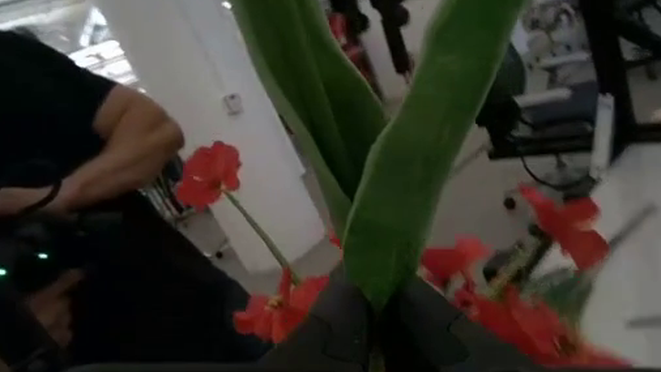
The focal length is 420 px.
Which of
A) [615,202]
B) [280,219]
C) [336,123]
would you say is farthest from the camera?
[280,219]

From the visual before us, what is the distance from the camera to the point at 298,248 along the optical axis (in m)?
3.001

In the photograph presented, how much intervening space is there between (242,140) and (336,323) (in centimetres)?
279.4

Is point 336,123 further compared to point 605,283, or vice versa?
point 605,283

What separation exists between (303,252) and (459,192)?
46.78 inches

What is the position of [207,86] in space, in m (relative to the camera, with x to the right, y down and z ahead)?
(-0.766, -0.613, 2.655)

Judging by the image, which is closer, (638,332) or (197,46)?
(638,332)

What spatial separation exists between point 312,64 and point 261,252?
296.1cm

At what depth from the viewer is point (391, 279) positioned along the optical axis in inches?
3.41

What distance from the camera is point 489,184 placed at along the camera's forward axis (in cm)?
291.7

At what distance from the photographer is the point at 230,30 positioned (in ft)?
8.921

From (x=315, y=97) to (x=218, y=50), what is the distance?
2.795 meters

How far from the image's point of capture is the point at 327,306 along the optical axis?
7.7cm

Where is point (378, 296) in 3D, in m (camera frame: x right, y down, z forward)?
(0.010, 0.023, 0.087)

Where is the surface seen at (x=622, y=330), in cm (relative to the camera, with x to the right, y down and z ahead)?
(29.7, 14.7, 42.0)

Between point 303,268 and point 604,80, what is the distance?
2317 millimetres

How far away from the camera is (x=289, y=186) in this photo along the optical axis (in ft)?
9.707

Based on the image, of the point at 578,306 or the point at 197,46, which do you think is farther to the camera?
the point at 197,46

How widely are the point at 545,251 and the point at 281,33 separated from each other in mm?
601

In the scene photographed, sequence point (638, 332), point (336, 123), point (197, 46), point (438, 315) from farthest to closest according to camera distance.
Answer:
point (197, 46) > point (638, 332) > point (336, 123) > point (438, 315)

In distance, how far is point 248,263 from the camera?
3.013 m

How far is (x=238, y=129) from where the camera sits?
276.6cm

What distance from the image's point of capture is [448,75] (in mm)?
78
